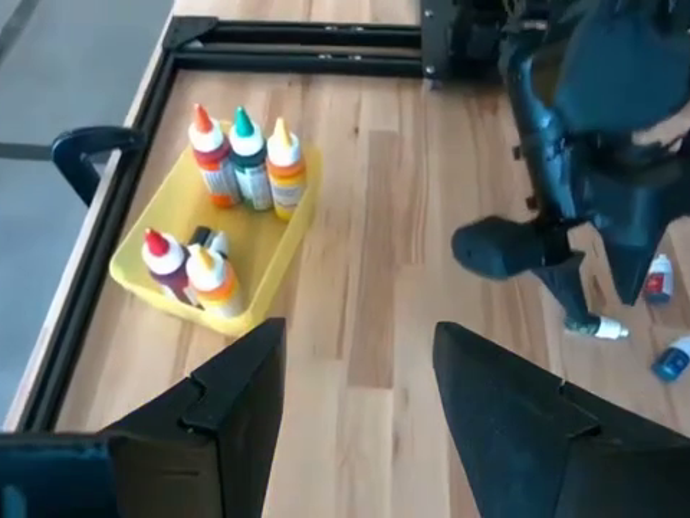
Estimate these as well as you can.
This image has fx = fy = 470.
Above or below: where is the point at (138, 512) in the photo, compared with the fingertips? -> Below.
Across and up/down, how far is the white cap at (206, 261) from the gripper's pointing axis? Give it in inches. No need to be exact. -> Left: 4 inches and down: 2 inches.
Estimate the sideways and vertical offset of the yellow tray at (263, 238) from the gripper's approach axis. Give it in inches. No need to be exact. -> Left: 3 inches and down: 3 inches.
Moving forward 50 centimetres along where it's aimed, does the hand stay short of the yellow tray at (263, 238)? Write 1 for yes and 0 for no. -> 0
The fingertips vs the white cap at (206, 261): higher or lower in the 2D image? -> Lower.
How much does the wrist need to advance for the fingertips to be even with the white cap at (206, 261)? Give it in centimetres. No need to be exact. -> Approximately 22 centimetres.
